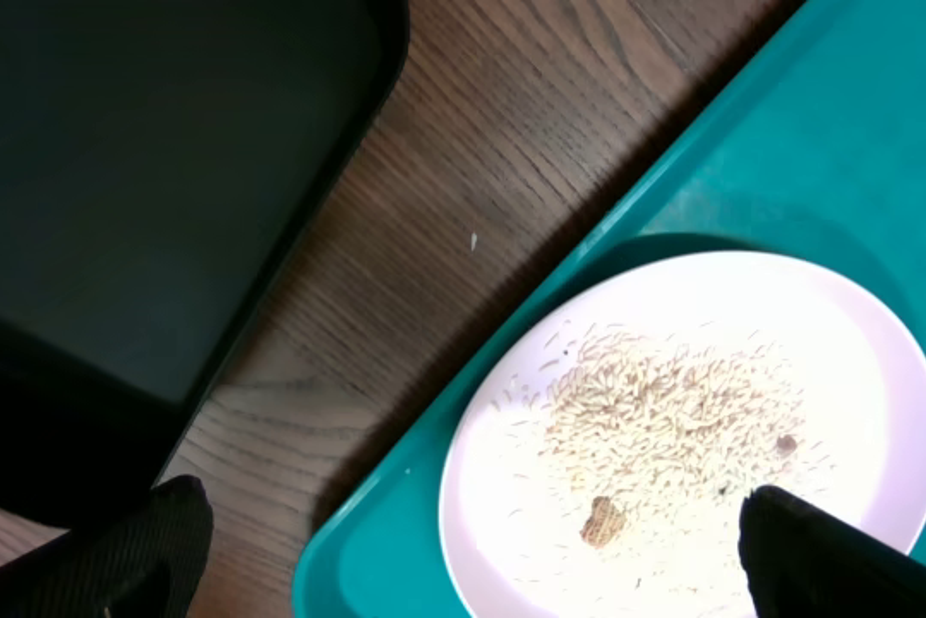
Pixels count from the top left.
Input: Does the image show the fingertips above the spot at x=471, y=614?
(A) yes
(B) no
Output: (A)
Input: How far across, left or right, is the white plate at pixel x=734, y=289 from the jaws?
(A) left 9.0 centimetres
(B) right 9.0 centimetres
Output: (B)
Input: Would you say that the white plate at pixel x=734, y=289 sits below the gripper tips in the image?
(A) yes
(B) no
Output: (B)
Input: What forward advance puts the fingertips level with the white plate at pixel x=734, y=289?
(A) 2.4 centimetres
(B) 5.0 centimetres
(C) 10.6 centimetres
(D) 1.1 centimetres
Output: (C)
